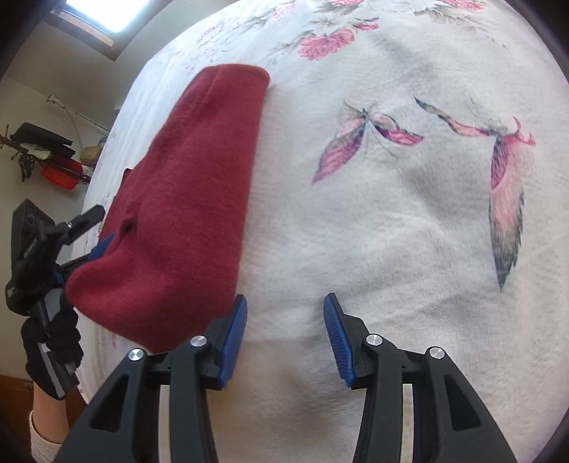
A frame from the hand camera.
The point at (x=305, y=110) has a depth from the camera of 17.8 cm.
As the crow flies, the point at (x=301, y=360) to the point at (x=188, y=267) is 9.3 cm.
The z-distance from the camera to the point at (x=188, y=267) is 13.1 cm.
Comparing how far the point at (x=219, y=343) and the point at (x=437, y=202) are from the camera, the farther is the point at (x=437, y=202).
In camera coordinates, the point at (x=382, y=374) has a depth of 5.7 cm.
